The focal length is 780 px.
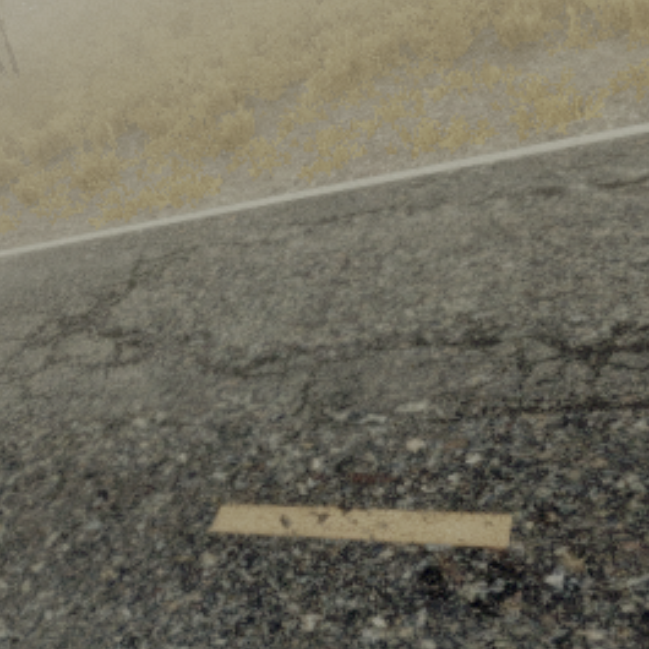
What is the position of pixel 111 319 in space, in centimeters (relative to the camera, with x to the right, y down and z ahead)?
(-178, -5, 629)

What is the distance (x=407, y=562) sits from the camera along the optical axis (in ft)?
11.7

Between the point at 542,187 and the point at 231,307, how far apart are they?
2.36 metres

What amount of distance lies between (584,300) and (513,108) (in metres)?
3.25

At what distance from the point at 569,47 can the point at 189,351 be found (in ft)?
16.1

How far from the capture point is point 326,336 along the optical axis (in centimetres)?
510

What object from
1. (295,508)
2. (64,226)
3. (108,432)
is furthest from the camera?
(64,226)

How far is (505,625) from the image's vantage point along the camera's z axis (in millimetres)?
3225

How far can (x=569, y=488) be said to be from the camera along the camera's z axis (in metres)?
3.63

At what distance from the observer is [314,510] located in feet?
13.0

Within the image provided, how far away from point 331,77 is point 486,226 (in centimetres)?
425

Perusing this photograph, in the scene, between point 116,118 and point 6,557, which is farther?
point 116,118

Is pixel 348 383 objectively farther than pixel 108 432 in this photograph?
No

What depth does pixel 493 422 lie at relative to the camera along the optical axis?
161 inches

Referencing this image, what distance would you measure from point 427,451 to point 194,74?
345 inches

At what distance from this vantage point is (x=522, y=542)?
3.49 meters

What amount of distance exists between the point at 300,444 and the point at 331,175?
3.70 metres

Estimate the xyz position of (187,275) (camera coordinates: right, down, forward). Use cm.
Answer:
(-118, -42, 648)

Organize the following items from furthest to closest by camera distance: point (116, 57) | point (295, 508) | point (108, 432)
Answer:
point (116, 57), point (108, 432), point (295, 508)

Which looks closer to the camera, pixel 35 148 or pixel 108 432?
pixel 108 432

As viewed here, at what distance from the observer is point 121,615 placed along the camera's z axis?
12.6 feet

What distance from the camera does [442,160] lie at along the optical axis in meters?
6.91

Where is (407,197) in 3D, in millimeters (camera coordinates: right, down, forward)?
(614, -1012, 6327)
